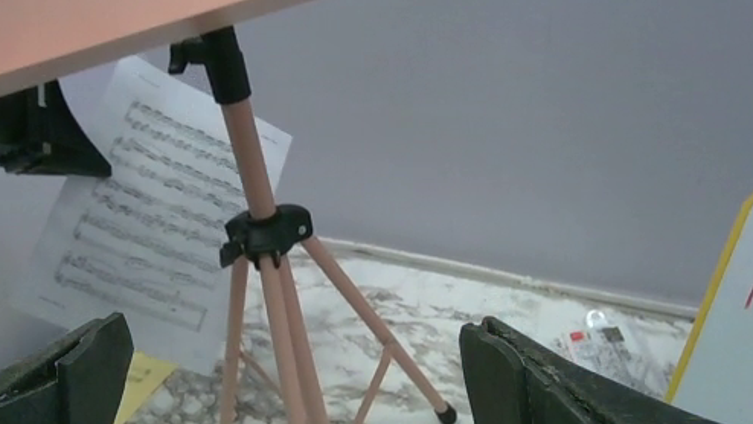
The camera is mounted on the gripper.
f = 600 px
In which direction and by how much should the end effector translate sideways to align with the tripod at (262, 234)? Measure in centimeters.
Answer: 3.3 cm to the left
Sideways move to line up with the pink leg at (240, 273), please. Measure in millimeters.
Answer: 52 mm to the left
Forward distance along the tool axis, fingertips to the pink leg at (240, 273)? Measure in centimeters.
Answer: Roughly 19.4 cm
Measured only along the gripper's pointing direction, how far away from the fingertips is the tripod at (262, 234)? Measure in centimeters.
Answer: Roughly 20.0 cm
